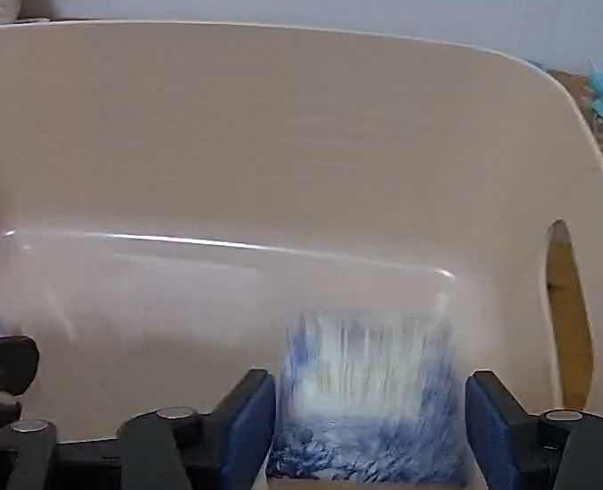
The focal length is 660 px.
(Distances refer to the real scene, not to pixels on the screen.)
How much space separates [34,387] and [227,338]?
0.092 meters

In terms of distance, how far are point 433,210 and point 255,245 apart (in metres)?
0.090

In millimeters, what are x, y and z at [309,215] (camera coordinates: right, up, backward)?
(4, 14, -316)

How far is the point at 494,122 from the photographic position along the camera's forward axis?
10.28 inches

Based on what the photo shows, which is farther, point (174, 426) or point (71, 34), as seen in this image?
point (71, 34)

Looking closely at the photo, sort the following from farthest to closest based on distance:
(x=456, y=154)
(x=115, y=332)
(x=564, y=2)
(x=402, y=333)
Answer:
(x=564, y=2) > (x=115, y=332) > (x=456, y=154) > (x=402, y=333)

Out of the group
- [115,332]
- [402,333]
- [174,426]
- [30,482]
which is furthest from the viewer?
[115,332]

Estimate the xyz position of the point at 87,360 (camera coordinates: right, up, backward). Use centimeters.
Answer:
(-9.8, -5.2, -28.9)

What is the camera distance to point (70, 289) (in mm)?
318

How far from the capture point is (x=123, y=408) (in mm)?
270

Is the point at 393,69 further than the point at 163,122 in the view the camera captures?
No

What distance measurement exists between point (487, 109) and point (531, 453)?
0.627ft

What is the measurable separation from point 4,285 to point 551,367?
263 millimetres

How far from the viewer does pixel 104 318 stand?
30.6cm

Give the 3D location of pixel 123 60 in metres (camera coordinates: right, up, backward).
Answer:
(-0.079, 0.079, -0.276)

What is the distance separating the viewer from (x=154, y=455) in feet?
0.287

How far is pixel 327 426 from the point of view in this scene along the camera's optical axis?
13.3 centimetres

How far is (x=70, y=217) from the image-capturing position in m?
0.339

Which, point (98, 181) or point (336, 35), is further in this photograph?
point (98, 181)

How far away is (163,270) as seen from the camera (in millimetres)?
323

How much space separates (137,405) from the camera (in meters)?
0.271

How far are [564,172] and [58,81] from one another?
220 millimetres

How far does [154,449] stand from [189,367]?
0.655 ft
